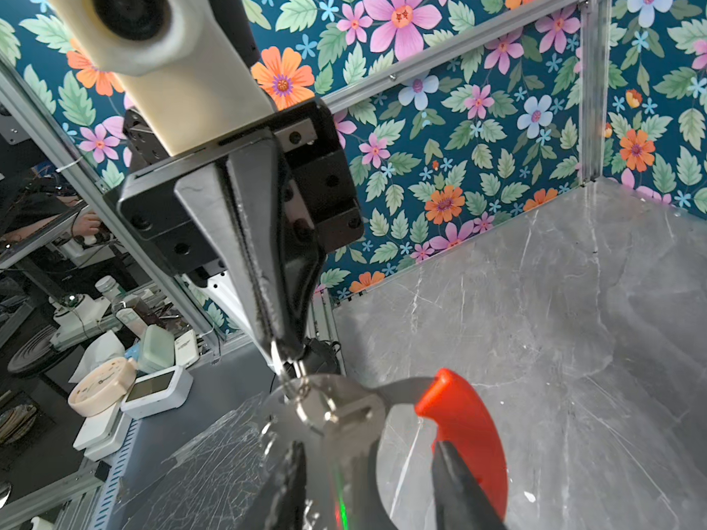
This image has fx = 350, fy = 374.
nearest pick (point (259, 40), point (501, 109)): point (259, 40)
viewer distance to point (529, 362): 54 cm
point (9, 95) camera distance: 56 cm
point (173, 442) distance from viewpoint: 70 cm
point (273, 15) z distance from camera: 59 cm
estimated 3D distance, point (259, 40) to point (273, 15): 4 cm
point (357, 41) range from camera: 63 cm
